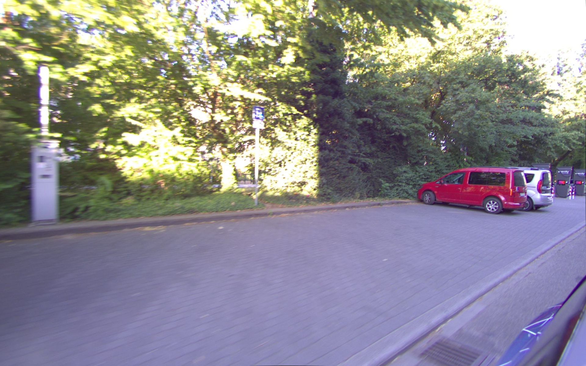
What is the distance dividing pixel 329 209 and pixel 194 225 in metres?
5.13

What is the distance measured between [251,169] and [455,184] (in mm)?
9168

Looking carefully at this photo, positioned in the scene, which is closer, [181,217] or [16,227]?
[16,227]

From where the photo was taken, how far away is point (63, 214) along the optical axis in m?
6.64

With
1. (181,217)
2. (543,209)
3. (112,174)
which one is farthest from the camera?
(543,209)

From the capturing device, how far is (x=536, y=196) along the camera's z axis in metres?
13.1

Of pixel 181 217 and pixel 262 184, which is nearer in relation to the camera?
pixel 181 217

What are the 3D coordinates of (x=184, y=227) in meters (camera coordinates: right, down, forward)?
(-2.39, 1.05, 6.95)

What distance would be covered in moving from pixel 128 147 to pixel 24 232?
4307 millimetres

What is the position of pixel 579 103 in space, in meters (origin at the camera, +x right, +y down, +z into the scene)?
(31.00, -7.76, 32.33)

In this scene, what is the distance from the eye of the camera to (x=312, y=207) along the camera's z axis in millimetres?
10487

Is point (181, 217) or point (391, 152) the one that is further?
point (391, 152)

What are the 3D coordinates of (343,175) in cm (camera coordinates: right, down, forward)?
(230, -18, 1280)

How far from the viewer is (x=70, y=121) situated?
11067 mm

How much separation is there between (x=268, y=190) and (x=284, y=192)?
192 centimetres

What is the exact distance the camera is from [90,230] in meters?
6.17

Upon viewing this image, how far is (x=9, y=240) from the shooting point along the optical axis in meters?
5.30

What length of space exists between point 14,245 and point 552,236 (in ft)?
37.8

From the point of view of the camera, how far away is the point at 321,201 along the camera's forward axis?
11.8 m

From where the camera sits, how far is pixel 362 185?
537 inches

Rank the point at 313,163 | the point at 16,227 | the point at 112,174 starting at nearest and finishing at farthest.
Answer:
the point at 16,227, the point at 112,174, the point at 313,163

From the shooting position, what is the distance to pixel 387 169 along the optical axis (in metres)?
14.8

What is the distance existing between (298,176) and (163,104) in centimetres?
501
